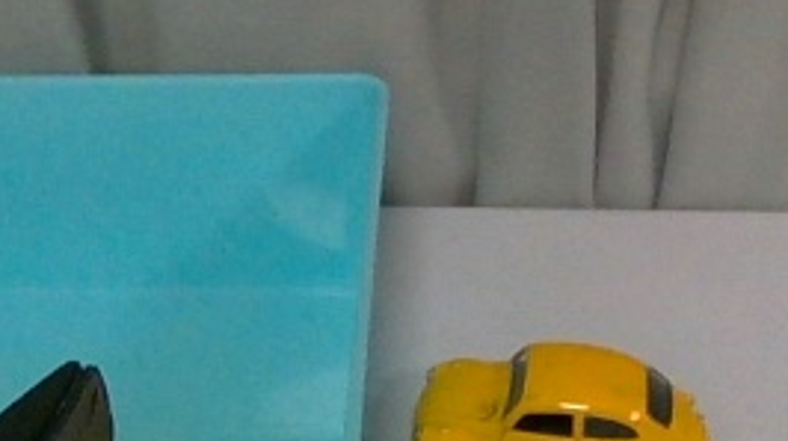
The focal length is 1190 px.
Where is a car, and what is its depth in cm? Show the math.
Pixel: (570, 415)
Edges: (418, 405), (710, 432)
Size in pixels = √((710 − 418)² + (432 − 405)²) = 293 px
Real size ≈ 10.1 cm
Depth = focal length × real size ÷ size in pixels = 1190 × 10.1 ÷ 293 = 41.0 cm
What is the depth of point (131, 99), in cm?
45.8
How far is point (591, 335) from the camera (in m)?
0.484
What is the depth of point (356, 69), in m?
0.521
